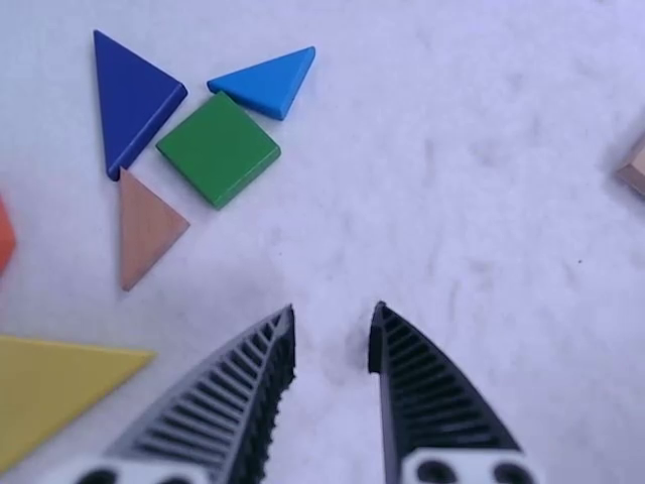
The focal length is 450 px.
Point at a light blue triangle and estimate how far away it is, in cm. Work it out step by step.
Pixel: (265, 88)
Edge pixels: (260, 64), (278, 119)
Span in the image = √((278 − 260)² + (119 − 64)²) = 58 px
Actual span ≈ 2.5 cm
Depth = focal length × actual span ÷ span in the image = 450 × 2.5 ÷ 58 = 19.4 cm
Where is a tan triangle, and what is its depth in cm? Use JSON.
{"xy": [151, 224], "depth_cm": 17.9}
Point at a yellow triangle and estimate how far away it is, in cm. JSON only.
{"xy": [50, 380], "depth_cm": 16.5}
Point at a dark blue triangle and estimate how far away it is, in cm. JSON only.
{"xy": [139, 96], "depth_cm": 19.0}
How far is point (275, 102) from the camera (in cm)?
18.9
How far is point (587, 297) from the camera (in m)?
0.176
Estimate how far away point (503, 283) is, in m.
0.178
